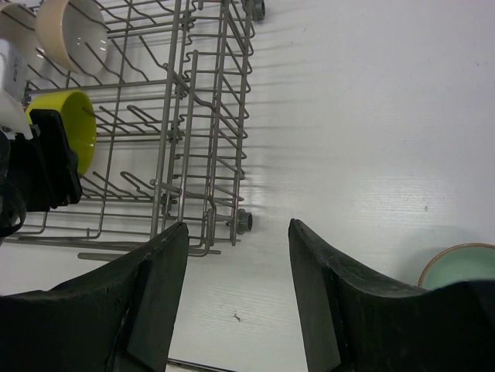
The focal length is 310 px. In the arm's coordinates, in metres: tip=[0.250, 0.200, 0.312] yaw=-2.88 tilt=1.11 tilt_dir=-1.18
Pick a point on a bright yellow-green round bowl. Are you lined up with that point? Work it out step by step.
Bright yellow-green round bowl: pixel (73, 104)
Where the gripper would land if lowered vertically: (302, 245)
Gap right in the picture ~ -0.244 m
Gap up in the picture ~ 0.166 m
Picture right, in the arm's axes = (cos(yaw), sin(yaw)) = (cos(-2.88), sin(-2.88)) = (-0.966, -0.259)
Picture up, in the arm's axes = (-sin(yaw), cos(yaw)) = (0.259, -0.966)
Move = gap right * picture right + gap up * picture up = -0.244 * (-0.966, -0.259) + 0.166 * (0.259, -0.966) = (0.279, -0.097) m
Goal = tip + move = (0.250, 0.200) + (0.279, -0.097) = (0.529, 0.103) m
Distance to move = sqrt(0.279**2 + (-0.097)**2) = 0.295 m
Lined up (within 0.02 m)? 0.295 >= 0.02, so no
